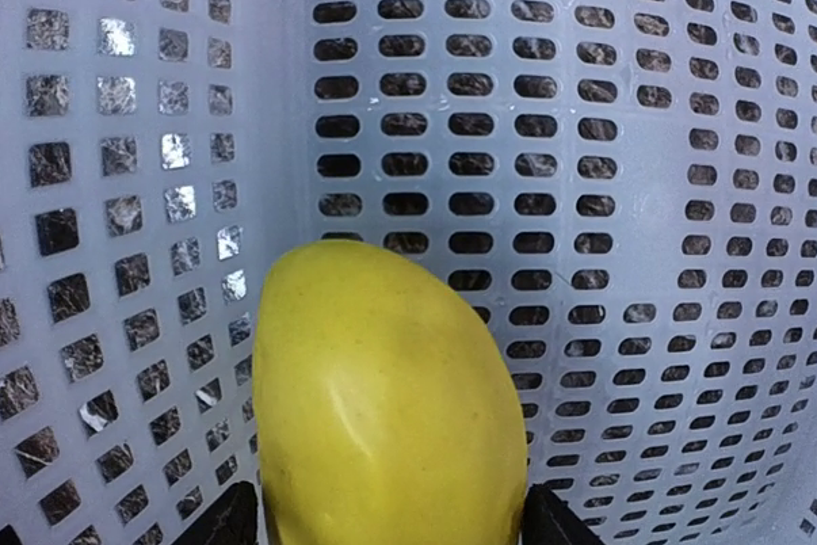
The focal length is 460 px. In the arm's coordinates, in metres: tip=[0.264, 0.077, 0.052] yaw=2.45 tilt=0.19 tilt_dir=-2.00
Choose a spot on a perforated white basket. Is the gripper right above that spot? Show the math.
Perforated white basket: pixel (583, 130)
Spot straight below the gripper: (396, 425)
Error right in the picture ≈ 0.046 m
Error up in the picture ≈ 0.082 m
Picture right, in the arm's axes = (cos(yaw), sin(yaw)) = (cos(2.45), sin(2.45)) = (-0.770, 0.638)
Picture up, in the arm's axes = (-sin(yaw), cos(yaw)) = (-0.638, -0.770)
Move = error right × picture right + error up × picture up = 0.046 × (-0.770, 0.638) + 0.082 × (-0.638, -0.770) = (-0.088, -0.034) m
Target = tip + move = (0.264, 0.077) + (-0.088, -0.034) = (0.176, 0.043) m
Length of the move = √((-0.088)² + (-0.034)²) = 0.094 m
Lined up (within 0.02 m)? 0.094 ≥ 0.02, so no
